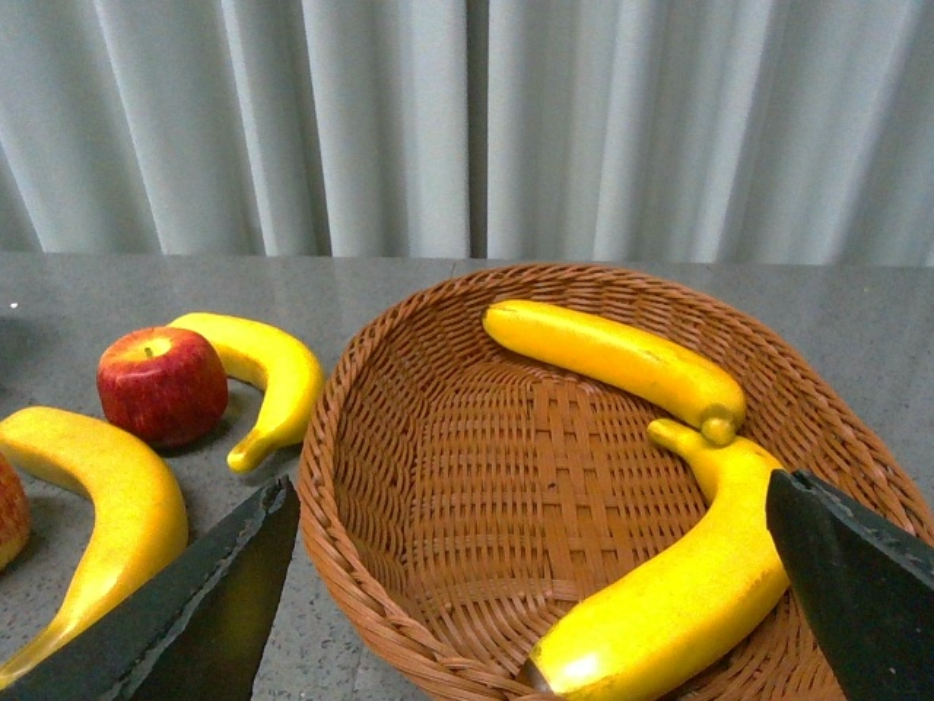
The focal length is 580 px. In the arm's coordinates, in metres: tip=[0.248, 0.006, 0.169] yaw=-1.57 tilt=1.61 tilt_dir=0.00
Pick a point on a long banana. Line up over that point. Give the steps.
Long banana: pixel (264, 357)
Where the gripper would land: below the picture
Gap right in the picture ≈ -0.147 m
Gap up in the picture ≈ 0.264 m
Picture right, in the arm's axes = (cos(yaw), sin(yaw)) = (cos(-1.57), sin(-1.57)) = (0.001, -1.000)
Picture up, in the arm's axes = (-sin(yaw), cos(yaw)) = (1.000, 0.001)
Move = gap right × picture right + gap up × picture up = -0.147 × (0.001, -1.000) + 0.264 × (1.000, 0.001) = (0.264, 0.147) m
Target = tip + move = (0.248, 0.006) + (0.264, 0.147) = (0.512, 0.153) m
Length of the move = √(0.264² + 0.147²) = 0.302 m
Lined up before the move (within 0.02 m)? 0.302 ≥ 0.02, so no
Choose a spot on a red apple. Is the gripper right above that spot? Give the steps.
Red apple: pixel (161, 373)
Where the gripper would land: below the picture
Gap right in the picture ≈ -0.188 m
Gap up in the picture ≈ 0.211 m
Picture right, in the arm's axes = (cos(yaw), sin(yaw)) = (cos(-1.57), sin(-1.57)) = (0.001, -1.000)
Picture up, in the arm's axes = (-sin(yaw), cos(yaw)) = (1.000, 0.001)
Move = gap right × picture right + gap up × picture up = -0.188 × (0.001, -1.000) + 0.211 × (1.000, 0.001) = (0.211, 0.188) m
Target = tip + move = (0.248, 0.006) + (0.211, 0.188) = (0.459, 0.194) m
Length of the move = √(0.211² + 0.188²) = 0.283 m
Lined up (within 0.02 m)? 0.283 ≥ 0.02, so no
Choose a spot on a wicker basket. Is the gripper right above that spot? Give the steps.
Wicker basket: pixel (482, 485)
Where the gripper would land: below the picture
Gap right in the picture ≈ -0.004 m
Gap up in the picture ≈ 0.170 m
Picture right, in the arm's axes = (cos(yaw), sin(yaw)) = (cos(-1.57), sin(-1.57)) = (0.001, -1.000)
Picture up, in the arm's axes = (-sin(yaw), cos(yaw)) = (1.000, 0.001)
Move = gap right × picture right + gap up × picture up = -0.004 × (0.001, -1.000) + 0.170 × (1.000, 0.001) = (0.170, 0.004) m
Target = tip + move = (0.248, 0.006) + (0.170, 0.004) = (0.418, 0.010) m
Length of the move = √(0.170² + 0.004²) = 0.170 m
Lined up (within 0.02 m)? 0.170 ≥ 0.02, so no
